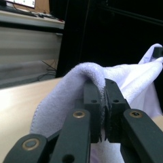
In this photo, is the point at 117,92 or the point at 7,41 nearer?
the point at 117,92

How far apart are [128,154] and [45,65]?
93.24 inches

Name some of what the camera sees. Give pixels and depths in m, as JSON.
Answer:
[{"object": "towel", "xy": [77, 84], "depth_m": 0.114}]

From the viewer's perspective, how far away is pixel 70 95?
0.376 feet

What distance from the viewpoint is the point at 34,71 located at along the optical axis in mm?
2073

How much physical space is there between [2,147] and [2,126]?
6.2 cm

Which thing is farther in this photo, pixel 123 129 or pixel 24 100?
pixel 24 100

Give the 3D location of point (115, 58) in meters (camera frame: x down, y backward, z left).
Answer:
(-0.173, -1.115, -0.261)

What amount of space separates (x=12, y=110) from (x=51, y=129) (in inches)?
13.52

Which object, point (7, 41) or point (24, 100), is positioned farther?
point (7, 41)

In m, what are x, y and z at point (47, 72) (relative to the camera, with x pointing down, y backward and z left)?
(-0.134, -2.176, 0.501)

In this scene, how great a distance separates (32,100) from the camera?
470 mm

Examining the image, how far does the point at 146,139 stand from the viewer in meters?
0.054

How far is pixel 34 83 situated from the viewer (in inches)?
22.13

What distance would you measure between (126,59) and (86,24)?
43.3cm

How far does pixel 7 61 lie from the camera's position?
157.3cm

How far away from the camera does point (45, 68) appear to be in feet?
7.413

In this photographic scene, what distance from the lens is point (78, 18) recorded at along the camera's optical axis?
1.215 meters
